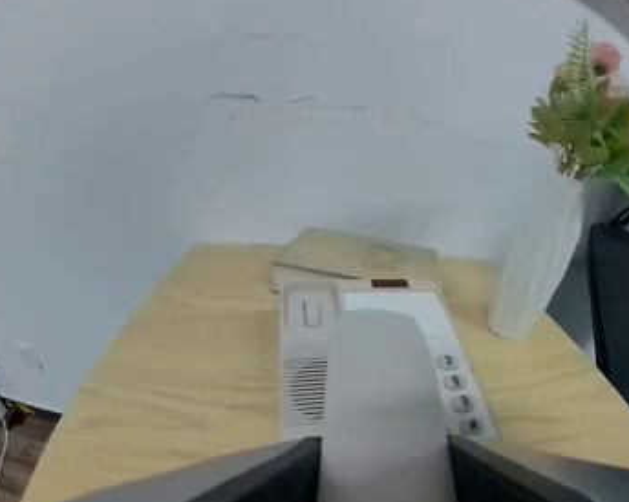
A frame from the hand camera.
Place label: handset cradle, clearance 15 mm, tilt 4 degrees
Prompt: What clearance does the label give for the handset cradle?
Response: 15 mm

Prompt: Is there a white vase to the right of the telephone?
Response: Yes, a white vase stands to the right of the telephone.

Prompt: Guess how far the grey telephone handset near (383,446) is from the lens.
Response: Approx. 7.9 cm

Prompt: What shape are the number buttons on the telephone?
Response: Rounded ovals

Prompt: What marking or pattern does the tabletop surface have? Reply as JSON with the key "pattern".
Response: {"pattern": "wood grain"}

